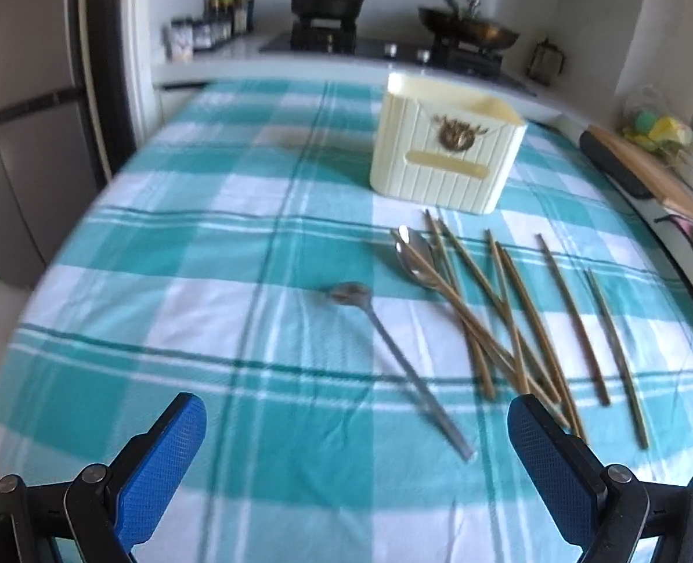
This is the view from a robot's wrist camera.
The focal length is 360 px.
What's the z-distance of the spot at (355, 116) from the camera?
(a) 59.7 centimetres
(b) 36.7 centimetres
(a) 59.7 centimetres

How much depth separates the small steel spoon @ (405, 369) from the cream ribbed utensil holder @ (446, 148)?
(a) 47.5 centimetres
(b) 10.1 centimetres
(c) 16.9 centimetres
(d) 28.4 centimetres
(b) 10.1 centimetres

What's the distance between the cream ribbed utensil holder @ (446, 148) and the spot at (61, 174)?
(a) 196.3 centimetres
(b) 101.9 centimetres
(b) 101.9 centimetres

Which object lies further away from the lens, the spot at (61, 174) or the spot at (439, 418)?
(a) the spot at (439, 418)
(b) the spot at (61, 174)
(b) the spot at (61, 174)

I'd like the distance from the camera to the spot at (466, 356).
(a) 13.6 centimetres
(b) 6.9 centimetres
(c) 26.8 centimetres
(c) 26.8 centimetres

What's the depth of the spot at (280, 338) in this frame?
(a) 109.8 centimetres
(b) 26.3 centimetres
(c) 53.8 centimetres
(b) 26.3 centimetres

